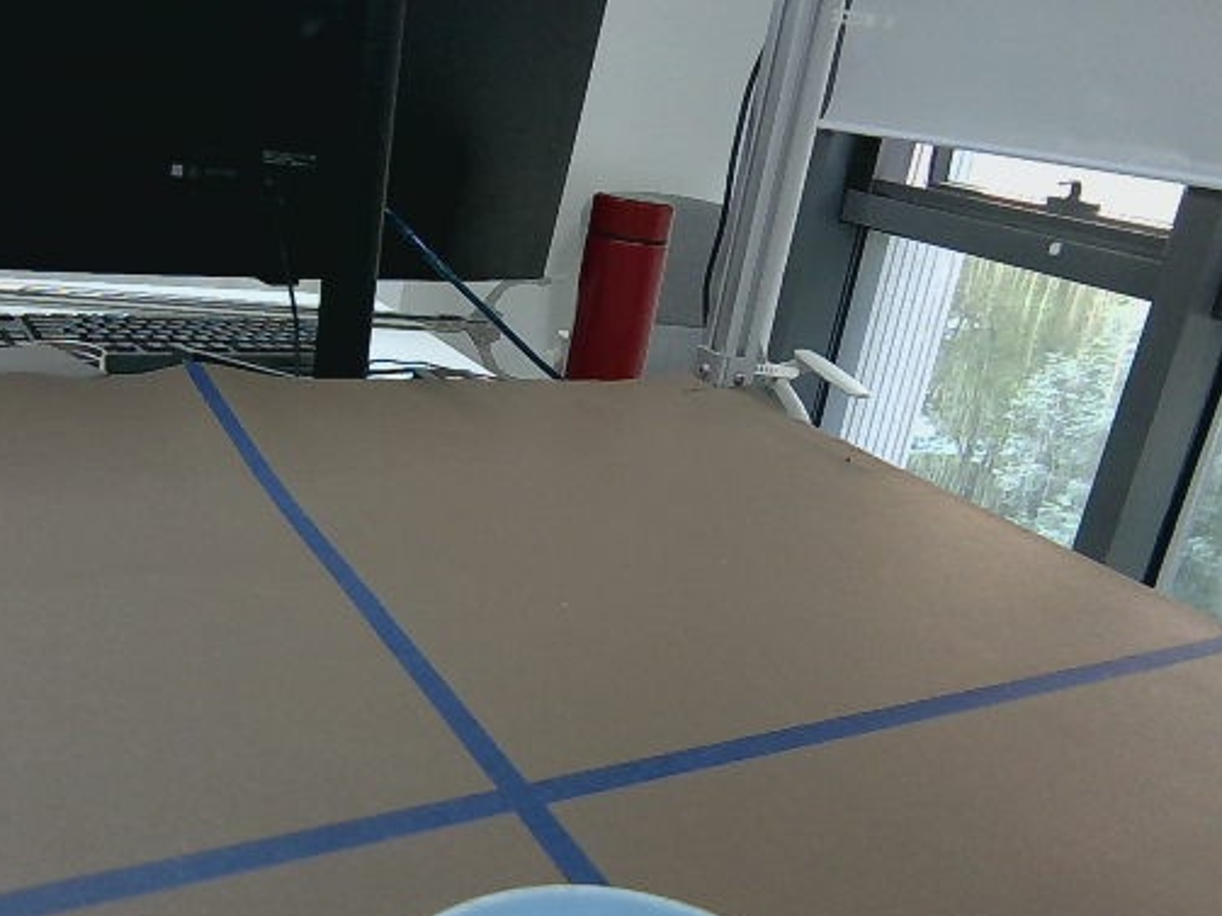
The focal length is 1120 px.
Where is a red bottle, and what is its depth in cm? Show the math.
Position in the image: (625, 232)
Opposite edges: (580, 284), (657, 297)
Apparent span = √((657 - 580)² + (297 - 284)²) = 78 px
True span ≈ 5.9 cm
Distance = focal length × true span / apparent span = 1120 × 5.9 / 78 = 84.7 cm
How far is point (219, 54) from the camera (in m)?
0.71
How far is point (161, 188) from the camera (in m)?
0.72
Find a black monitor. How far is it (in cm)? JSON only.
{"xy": [134, 40], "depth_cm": 68.1}
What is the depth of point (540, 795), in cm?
32.3
